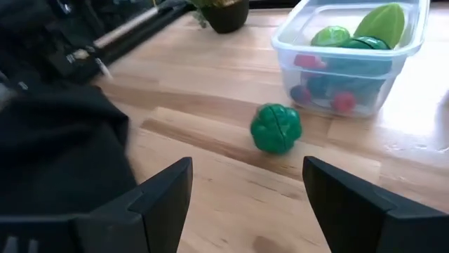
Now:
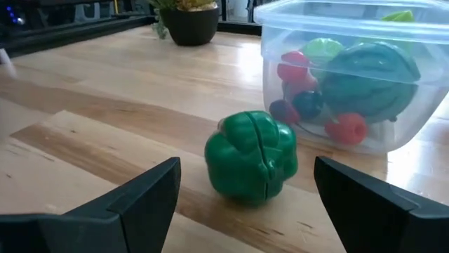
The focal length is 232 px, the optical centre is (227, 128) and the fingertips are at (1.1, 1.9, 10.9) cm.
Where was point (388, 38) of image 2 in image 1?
[356, 58]
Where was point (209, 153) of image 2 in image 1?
[252, 130]
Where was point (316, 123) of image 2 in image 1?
[323, 98]
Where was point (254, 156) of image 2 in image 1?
[275, 131]
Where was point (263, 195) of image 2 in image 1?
[283, 148]
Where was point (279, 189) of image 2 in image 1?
[292, 145]
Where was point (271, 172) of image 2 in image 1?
[284, 138]
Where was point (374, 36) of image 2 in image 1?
[346, 57]
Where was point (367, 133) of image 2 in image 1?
[356, 103]
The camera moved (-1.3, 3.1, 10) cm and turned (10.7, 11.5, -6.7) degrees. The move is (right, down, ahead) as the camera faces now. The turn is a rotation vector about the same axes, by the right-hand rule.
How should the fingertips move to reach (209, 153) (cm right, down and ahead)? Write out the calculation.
Match in image 1: (252, 130)
Lens distortion: small, but the point shifts too little to triangulate reliably
Depth by eye: about 10.9 cm
Right of the camera = (x - centre x) * depth / focal length = (209 - 227) * 10.9 / 232 = -0.8 cm
Down from the camera = (y - centre y) * depth / focal length = (153 - 128) * 10.9 / 232 = 1.2 cm
Offset = (right, down, depth) - fingertips = (-0.8, 1.2, 10.9) - (1.1, 1.9, 10.9) = (-1.9, -0.7, 0.0) cm
Between the fingers? yes
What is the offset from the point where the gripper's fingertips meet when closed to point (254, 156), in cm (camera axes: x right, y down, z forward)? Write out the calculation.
Match in image 1: (275, 131)
Lens distortion: small
With the camera's turn undone = (275, 131) rotated by (-10.7, -11.5, 6.7) degrees = (225, 177)
Disparity in x = 225 - 254 = -29 px
Pixels from centre = 225 - 227 = -2 px
Depth = (focal length * move right - pixels from centre * move ahead) / disparity = (232 * (-1.3) - (-2) * 10) / (-29) = (-301.6 - (-20)) / (-29) = -281.6 / (-29) = 9.7 cm
Right of the camera = (x - centre x) * depth / focal length = (254 - 227) * 9.7 / 232 = 1.1 cm
Down from the camera = (y - centre y) * depth / focal length = (156 - 128) * 9.7 / 232 = 1.2 cm
Offset = (right, down, depth) - fingertips = (1.1, 1.2, 9.7) - (1.1, 1.9, 10.9) = (0.0, -0.7, -1.2) cm
Between the fingers? maybe
